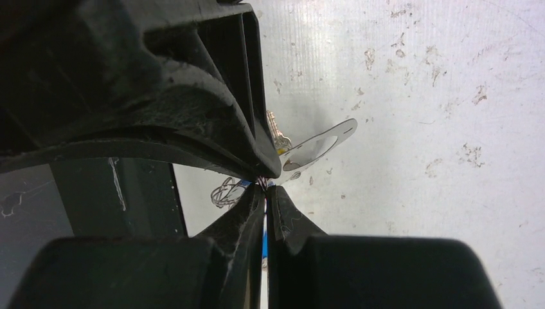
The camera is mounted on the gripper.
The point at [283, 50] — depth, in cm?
~29 centimetres

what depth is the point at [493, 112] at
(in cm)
~31 centimetres

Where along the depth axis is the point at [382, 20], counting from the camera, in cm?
~28 centimetres

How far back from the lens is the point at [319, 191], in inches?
~13 inches

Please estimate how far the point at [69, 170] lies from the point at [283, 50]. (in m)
~0.27 metres

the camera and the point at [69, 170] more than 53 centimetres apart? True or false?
false

